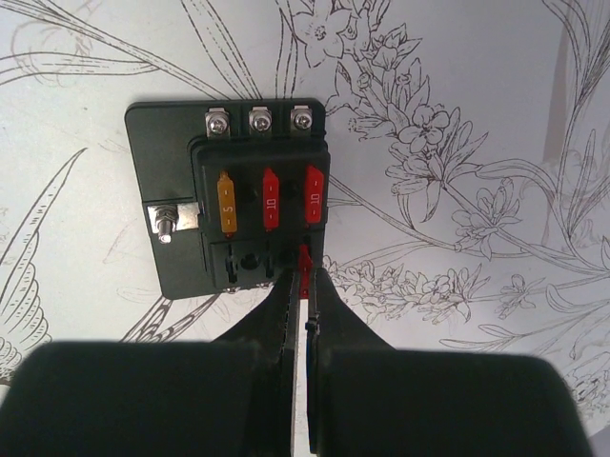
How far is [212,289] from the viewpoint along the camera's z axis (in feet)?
0.563

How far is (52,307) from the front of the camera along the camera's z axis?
159 millimetres

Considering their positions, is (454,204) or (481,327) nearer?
(454,204)

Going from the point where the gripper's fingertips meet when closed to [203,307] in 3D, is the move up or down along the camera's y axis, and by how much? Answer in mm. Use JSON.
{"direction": "down", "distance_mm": 19}

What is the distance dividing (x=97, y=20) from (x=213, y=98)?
0.131ft

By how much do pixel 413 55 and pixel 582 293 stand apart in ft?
0.759

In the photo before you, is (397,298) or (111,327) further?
(397,298)

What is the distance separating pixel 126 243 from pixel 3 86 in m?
0.066

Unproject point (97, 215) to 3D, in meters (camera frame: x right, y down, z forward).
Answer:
(-0.081, -0.006, 0.144)

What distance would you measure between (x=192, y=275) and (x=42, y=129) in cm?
7.7

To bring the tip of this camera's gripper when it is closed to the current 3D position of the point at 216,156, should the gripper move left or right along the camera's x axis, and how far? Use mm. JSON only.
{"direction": "left", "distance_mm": 25}

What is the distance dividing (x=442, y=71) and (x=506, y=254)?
124 millimetres

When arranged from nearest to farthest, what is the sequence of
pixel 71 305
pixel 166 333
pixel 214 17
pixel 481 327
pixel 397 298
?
pixel 214 17 < pixel 71 305 < pixel 166 333 < pixel 397 298 < pixel 481 327

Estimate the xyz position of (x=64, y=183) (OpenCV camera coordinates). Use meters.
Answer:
(-0.088, -0.017, 0.134)

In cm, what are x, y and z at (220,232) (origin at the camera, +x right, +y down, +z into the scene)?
(-3.2, 0.1, 13.9)

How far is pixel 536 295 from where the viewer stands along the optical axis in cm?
25.4

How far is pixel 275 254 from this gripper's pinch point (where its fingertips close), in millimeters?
11

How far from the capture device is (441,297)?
0.227 m

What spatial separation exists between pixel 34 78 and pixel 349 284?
156 millimetres

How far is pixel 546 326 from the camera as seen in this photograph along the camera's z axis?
278 mm

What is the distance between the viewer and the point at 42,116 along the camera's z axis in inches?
4.79

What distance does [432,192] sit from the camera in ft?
0.597

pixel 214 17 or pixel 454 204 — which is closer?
pixel 214 17

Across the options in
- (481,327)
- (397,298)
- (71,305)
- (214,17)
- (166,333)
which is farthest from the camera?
(481,327)

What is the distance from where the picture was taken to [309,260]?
0.149 meters

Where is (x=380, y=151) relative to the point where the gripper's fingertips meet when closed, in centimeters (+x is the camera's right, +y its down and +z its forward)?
(3.7, -5.2, 1.3)

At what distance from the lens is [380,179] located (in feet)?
0.557
